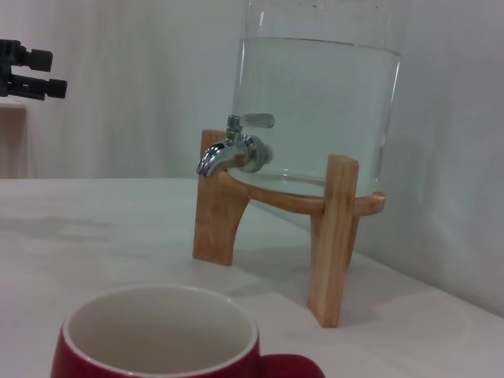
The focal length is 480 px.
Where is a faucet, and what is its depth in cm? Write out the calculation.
Location: (242, 151)
Endpoints: (234, 115), (236, 167)
Apparent size = sqrt((236 - 234)^2 + (167 - 115)^2) = 52 px
True size ≈ 4.4 cm
Depth = focal length * true size / apparent size = 480 * 4.4 / 52 = 40.6 cm
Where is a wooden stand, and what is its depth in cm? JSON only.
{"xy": [224, 197], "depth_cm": 49.9}
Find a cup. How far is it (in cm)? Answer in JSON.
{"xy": [172, 331], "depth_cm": 23.1}
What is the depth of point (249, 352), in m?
0.196
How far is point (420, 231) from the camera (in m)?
0.544
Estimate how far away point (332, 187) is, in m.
0.390
